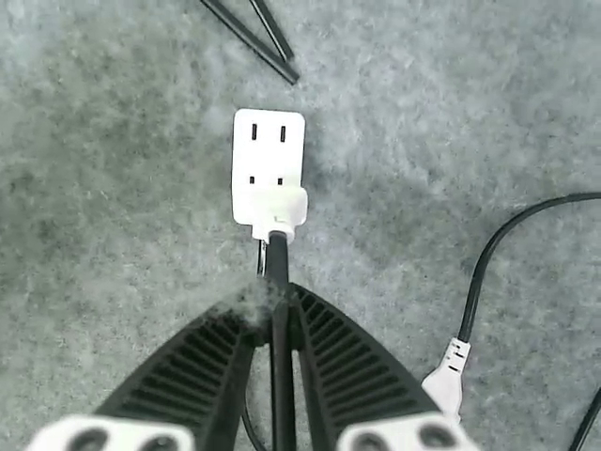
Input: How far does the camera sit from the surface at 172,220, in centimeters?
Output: 19.8cm
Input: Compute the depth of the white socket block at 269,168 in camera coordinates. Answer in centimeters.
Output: 18.1cm
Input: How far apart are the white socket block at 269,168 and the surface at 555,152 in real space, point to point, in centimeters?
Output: 14.1cm
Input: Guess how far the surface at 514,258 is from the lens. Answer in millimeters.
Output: 214mm
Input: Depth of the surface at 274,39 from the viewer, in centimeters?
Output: 19.0cm
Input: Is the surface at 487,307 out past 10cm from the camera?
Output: Yes
